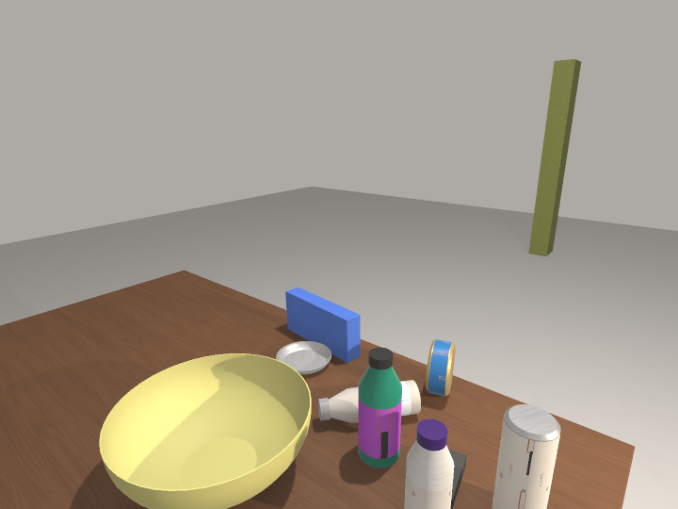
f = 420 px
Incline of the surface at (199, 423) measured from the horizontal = 32 degrees
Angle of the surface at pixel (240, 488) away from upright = 9 degrees
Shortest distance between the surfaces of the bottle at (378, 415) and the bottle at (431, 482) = 2.6 inches
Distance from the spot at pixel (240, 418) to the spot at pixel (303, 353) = 8.3 inches
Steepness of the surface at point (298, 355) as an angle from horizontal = 1 degree
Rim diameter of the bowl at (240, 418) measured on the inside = 9.5 inches
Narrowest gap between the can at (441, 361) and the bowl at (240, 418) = 7.7 inches
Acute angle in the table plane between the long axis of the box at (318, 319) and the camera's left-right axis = 47 degrees
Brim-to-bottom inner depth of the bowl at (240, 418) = 3.5 inches
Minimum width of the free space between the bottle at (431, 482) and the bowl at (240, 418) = 4.7 inches
